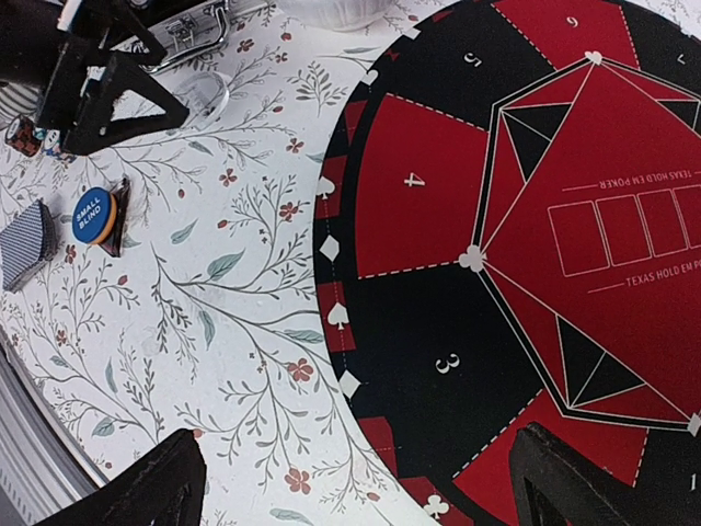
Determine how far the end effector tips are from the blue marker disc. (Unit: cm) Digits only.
28.5
